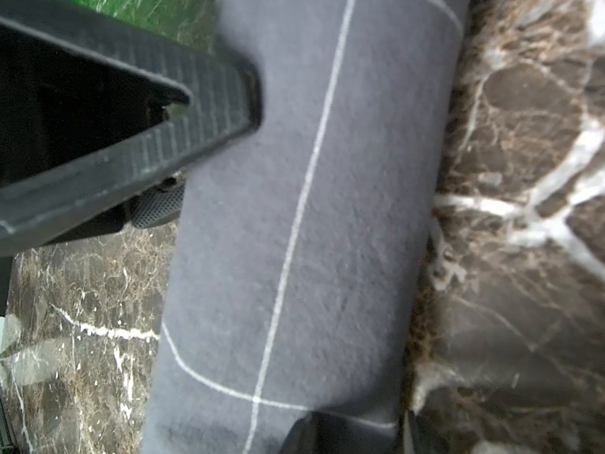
Operator: Does the surface at <603, 150> or the surface at <443, 372> sit farther from the camera?
Robot: The surface at <443, 372> is deeper.
Operator: What is the true 3D distance from the surface at <462, 221> to the surface at <603, 150>, in cm? A rough figure will do.
Robot: About 4 centimetres, straight-line.
Operator: Depth to the surface at <150, 48>, please. In cm, please. A rough figure will do.
Robot: Approximately 8 centimetres.
Operator: Camera distance of the surface at <303, 185>, in cm? A rough figure will do.
Robot: Roughly 8 centimetres.
Operator: Range to the surface at <473, 95>, in cm? A rough figure will do.
Robot: It's about 9 centimetres away.
Operator: Estimate depth: the surface at <436, 387>. In cm, please. A rough figure will do.
Robot: I'd say 9 centimetres.
Operator: Find the distance between the surface at <462, 221> and the camera. In cm, please. A rough figure will do.
Robot: Approximately 9 centimetres.
Operator: Based on this photo, what's the distance between the surface at <443, 372> and the surface at <303, 185>, in cm? A rough figure will do.
Robot: Around 6 centimetres.
